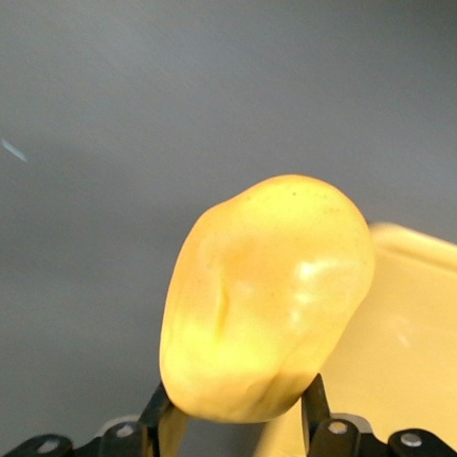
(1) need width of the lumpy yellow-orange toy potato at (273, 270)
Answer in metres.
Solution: Close to 0.056 metres.
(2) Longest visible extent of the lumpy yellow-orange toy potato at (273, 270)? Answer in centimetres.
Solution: 8.4 centimetres or so.
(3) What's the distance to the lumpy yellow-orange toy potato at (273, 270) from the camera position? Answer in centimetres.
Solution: Approximately 11.5 centimetres.
